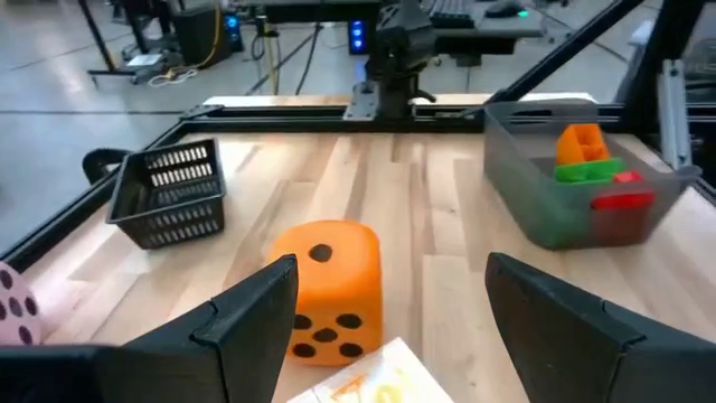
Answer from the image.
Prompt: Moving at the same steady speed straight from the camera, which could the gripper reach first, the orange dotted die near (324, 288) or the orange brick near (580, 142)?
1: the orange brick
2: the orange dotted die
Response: 2

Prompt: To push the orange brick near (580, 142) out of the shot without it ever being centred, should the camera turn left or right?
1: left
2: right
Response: 1

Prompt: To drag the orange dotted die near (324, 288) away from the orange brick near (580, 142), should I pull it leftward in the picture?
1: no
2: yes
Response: 2

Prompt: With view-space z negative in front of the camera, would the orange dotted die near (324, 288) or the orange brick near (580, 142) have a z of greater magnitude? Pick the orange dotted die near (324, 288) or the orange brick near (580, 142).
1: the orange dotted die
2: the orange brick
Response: 2

